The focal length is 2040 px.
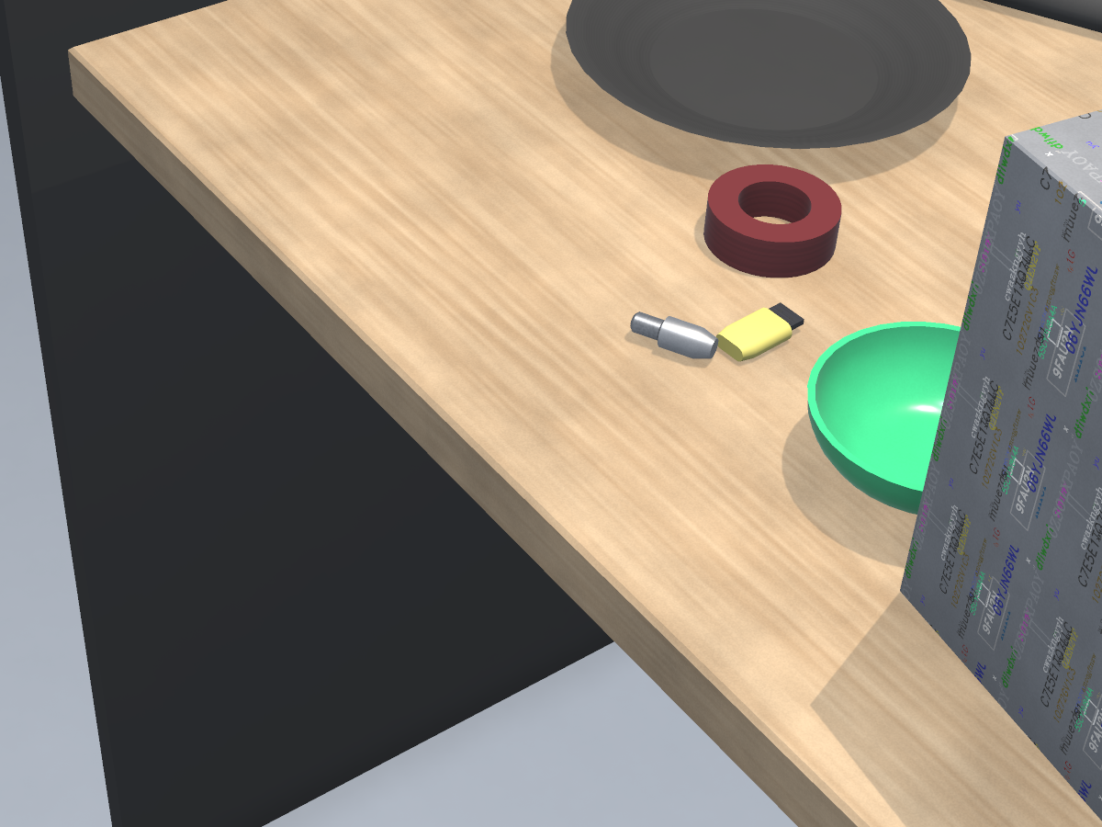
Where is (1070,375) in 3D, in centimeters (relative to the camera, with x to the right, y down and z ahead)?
(15.6, -1.1, 61.3)

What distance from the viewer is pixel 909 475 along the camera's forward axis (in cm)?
78.0

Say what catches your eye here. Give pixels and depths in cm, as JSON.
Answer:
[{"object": "plug", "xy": [676, 335], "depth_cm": 82.6}, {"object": "plate", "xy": [775, 65], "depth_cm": 100.0}]

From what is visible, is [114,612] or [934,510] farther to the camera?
[114,612]

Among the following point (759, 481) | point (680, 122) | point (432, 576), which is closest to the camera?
point (759, 481)

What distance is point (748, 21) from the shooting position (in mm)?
1031

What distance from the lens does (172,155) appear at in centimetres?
93.0

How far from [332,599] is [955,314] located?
686 millimetres

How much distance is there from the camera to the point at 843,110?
0.972 metres

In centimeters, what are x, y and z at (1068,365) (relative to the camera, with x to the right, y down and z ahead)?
(15.5, -1.4, 61.3)

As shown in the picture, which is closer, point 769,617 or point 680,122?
point 769,617

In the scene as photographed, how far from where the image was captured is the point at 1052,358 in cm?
61.9

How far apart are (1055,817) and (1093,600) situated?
80 mm

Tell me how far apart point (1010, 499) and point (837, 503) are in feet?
0.394

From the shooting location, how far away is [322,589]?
56.23 inches

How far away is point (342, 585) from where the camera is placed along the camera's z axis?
1439mm

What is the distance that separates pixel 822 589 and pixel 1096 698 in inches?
4.75

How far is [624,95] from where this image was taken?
94.5 centimetres
